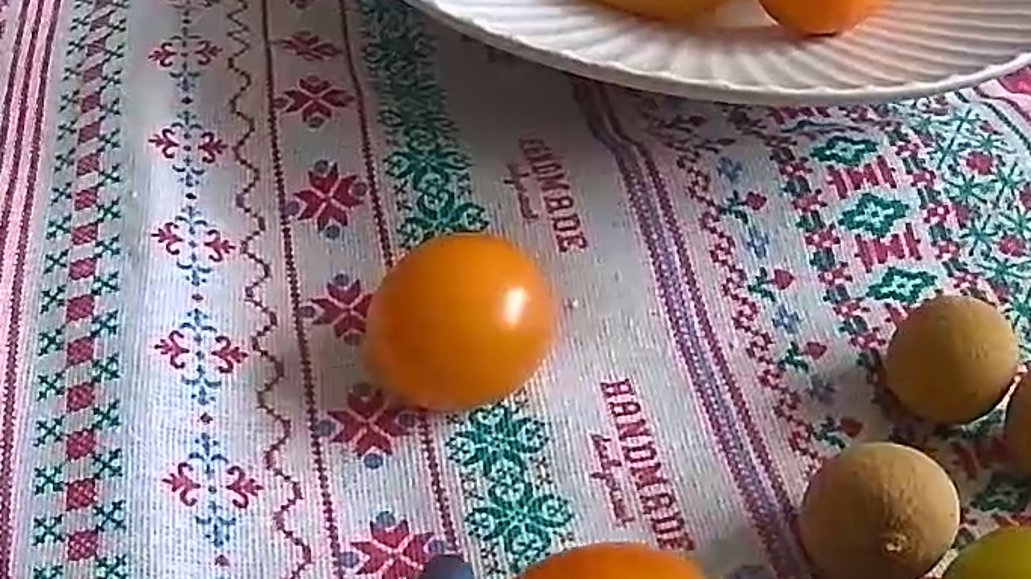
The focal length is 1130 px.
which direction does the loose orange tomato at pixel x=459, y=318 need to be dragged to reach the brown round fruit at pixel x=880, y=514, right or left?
Right
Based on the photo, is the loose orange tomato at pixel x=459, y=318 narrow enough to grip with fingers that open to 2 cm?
No
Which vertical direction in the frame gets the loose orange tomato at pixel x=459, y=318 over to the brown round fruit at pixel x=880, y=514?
Down
